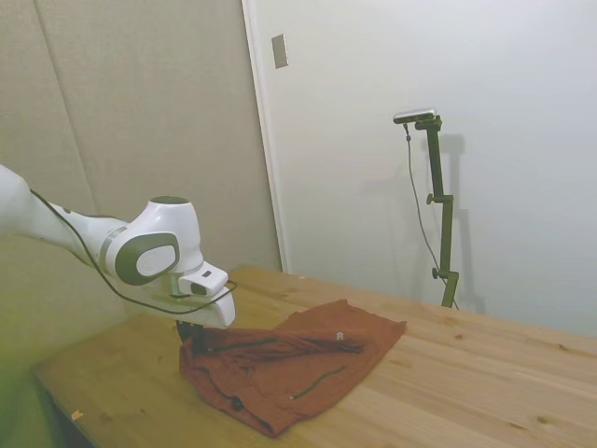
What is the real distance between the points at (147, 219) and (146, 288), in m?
0.19
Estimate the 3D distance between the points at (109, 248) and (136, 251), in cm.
4.8
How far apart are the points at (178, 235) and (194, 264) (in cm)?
6.9
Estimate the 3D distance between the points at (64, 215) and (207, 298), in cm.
27.5
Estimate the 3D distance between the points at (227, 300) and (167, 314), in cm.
14.3
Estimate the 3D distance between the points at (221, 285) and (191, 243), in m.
0.10
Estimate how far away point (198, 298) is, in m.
0.69
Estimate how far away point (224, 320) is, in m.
0.70
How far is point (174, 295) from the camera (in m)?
0.70
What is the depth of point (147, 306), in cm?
76.0
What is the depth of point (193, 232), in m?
0.67
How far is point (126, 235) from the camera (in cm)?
59.1
